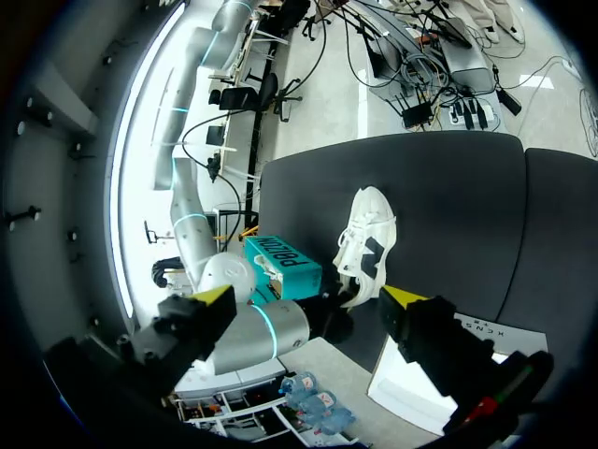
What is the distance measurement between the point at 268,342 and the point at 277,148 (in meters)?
2.785

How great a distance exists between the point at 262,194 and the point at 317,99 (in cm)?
147.1

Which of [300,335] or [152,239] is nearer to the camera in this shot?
[300,335]

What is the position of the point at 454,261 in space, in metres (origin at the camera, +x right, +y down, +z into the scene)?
(0.314, 0.087, 0.314)

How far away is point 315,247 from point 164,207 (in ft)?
9.871

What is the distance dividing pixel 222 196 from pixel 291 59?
8.584ft

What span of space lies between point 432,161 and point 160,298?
4.056m

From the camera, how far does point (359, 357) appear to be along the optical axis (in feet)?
1.661

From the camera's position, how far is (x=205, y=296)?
0.261 ft

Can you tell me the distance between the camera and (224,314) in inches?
3.33

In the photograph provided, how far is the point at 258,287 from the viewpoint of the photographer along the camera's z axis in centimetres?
96.8

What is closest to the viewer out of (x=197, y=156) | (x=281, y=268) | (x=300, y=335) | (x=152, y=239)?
(x=300, y=335)

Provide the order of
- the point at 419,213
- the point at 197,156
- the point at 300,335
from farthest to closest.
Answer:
1. the point at 197,156
2. the point at 419,213
3. the point at 300,335

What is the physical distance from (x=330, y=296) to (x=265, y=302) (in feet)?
1.855

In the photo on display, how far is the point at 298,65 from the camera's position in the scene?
7.327 ft

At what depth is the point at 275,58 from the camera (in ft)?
9.735

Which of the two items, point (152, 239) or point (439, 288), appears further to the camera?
point (152, 239)

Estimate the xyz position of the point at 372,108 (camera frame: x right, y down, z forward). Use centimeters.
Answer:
(54.1, -87.1, 130.6)

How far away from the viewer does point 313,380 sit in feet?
6.202

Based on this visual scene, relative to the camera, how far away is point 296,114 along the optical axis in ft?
7.443

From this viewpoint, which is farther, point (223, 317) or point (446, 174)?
point (446, 174)

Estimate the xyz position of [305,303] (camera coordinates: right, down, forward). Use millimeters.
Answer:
(3, 157, 347)

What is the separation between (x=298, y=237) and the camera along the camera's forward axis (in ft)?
2.649
